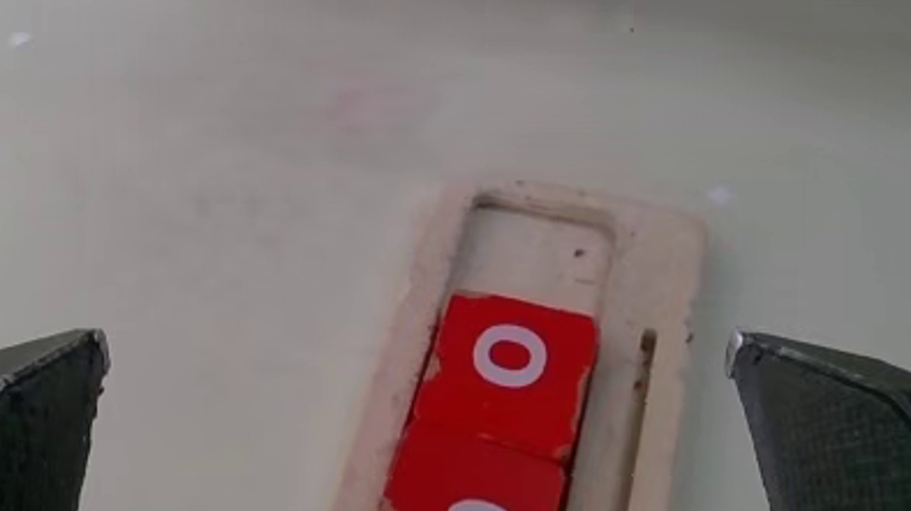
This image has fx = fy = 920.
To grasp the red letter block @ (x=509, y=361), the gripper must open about 3 cm.
